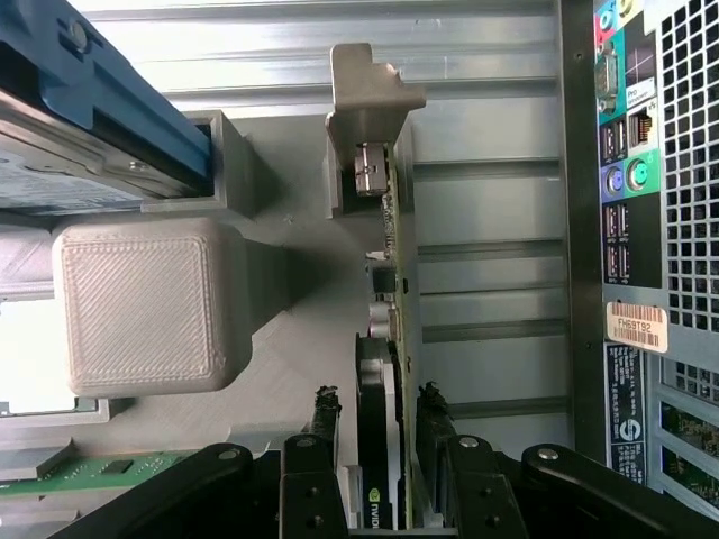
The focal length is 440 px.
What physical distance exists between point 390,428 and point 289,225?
11.0cm

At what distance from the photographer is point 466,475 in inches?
3.51

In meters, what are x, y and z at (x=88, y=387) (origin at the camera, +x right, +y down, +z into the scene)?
(-0.043, 0.018, 0.070)

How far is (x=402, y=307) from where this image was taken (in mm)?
135

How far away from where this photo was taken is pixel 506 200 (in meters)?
0.217

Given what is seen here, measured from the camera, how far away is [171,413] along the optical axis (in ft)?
0.680

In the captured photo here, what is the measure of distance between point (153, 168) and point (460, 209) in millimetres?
141

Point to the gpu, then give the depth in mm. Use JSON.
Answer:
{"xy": [388, 291], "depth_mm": 138}

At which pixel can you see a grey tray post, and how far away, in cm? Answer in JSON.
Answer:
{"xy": [146, 302], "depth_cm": 6.9}

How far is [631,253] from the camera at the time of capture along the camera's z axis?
0.181 metres

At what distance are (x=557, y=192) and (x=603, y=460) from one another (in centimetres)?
13.0

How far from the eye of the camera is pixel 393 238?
139 mm

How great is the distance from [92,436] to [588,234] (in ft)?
0.816

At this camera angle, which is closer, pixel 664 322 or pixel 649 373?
pixel 664 322

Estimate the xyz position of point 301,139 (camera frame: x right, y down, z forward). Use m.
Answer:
(-0.027, -0.064, 0.209)

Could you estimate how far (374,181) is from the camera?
13.1cm

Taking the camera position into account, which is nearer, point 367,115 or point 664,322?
point 367,115

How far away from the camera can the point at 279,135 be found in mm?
209
